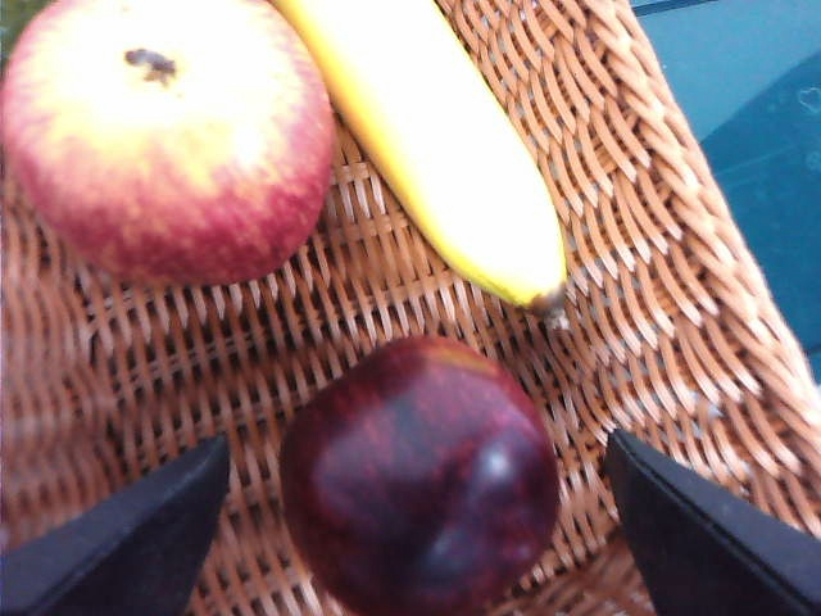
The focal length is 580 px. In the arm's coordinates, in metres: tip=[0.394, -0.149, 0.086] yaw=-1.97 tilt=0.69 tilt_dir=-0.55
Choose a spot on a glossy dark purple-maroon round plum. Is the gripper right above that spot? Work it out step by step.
Glossy dark purple-maroon round plum: at (420, 476)
Going straight down, the gripper lands at: (424, 449)
Gap right in the picture ≈ -0.003 m
Gap up in the picture ≈ -0.006 m
Picture right, in the arm's axes = (cos(yaw), sin(yaw)) = (cos(-1.97), sin(-1.97)) = (-0.389, -0.921)
Picture up, in the arm's axes = (-sin(yaw), cos(yaw)) = (0.921, -0.389)
Move = gap right · picture right + gap up · picture up = -0.003 · (-0.389, -0.921) + (-0.006) · (0.921, -0.389) = (-0.004, 0.005) m
Goal = tip + move = (0.394, -0.149) + (-0.004, 0.005) = (0.390, -0.144) m
Length of the move = √((-0.004)² + 0.005²) = 0.006 m
Lined up (within 0.02 m)? 0.006 < 0.02, so yes
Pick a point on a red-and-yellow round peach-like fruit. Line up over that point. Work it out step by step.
Red-and-yellow round peach-like fruit: at (164, 135)
Going straight down, the gripper lands at: (424, 449)
Gap right in the picture ≈ -0.053 m
Gap up in the picture ≈ 0.057 m
Picture right, in the arm's axes = (cos(yaw), sin(yaw)) = (cos(-1.97), sin(-1.97)) = (-0.389, -0.921)
Picture up, in the arm's axes = (-sin(yaw), cos(yaw)) = (0.921, -0.389)
Move = gap right · picture right + gap up · picture up = -0.053 · (-0.389, -0.921) + 0.057 · (0.921, -0.389) = (0.073, 0.027) m
Goal = tip + move = (0.394, -0.149) + (0.073, 0.027) = (0.467, -0.122) m
Length of the move = √(0.073² + 0.027²) = 0.078 m
Already lined up (within 0.02 m)? 0.078 ≥ 0.02, so no
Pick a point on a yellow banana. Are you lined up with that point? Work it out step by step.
Yellow banana: at (430, 154)
Going straight down, the gripper lands at: (424, 449)
Gap right in the picture ≈ 0.002 m
Gap up in the picture ≈ 0.076 m
Picture right, in the arm's axes = (cos(yaw), sin(yaw)) = (cos(-1.97), sin(-1.97)) = (-0.389, -0.921)
Picture up, in the arm's axes = (-sin(yaw), cos(yaw)) = (0.921, -0.389)
Move = gap right · picture right + gap up · picture up = 0.002 · (-0.389, -0.921) + 0.076 · (0.921, -0.389) = (0.069, -0.031) m
Goal = tip + move = (0.394, -0.149) + (0.069, -0.031) = (0.463, -0.180) m
Length of the move = √(0.069² + (-0.031)²) = 0.076 m
Lined up (within 0.02 m)? 0.076 ≥ 0.02, so no
